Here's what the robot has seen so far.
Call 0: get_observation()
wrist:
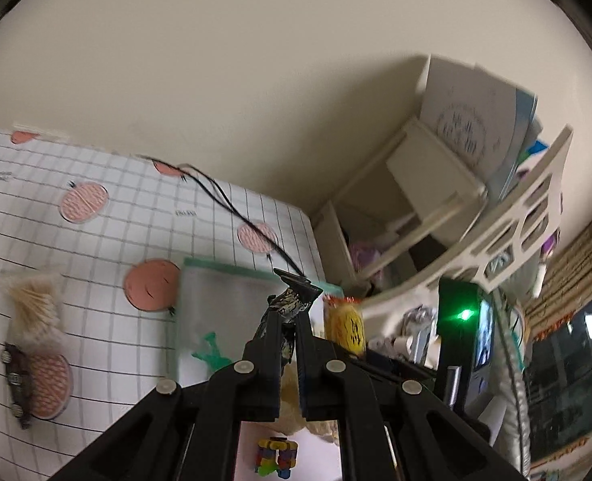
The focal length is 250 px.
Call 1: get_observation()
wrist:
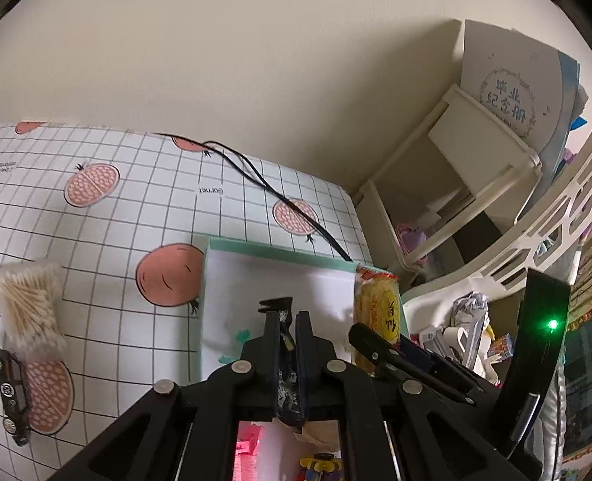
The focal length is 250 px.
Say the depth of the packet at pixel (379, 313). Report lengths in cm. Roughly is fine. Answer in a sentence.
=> The camera is separated from the packet at pixel (379, 313) by 18 cm.
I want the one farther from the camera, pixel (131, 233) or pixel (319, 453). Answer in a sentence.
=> In this photo, of pixel (131, 233) and pixel (319, 453), the more distant one is pixel (131, 233).
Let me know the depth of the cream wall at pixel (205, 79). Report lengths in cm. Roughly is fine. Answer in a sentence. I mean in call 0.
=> The cream wall at pixel (205, 79) appears at a camera distance of 31 cm.
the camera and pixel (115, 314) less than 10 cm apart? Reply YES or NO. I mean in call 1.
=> NO
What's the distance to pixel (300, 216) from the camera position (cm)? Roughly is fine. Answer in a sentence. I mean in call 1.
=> Along the camera's viewing axis, pixel (300, 216) is 33 cm out.
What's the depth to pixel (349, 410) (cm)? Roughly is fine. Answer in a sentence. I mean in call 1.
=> The camera sees pixel (349, 410) at a depth of 5 cm.
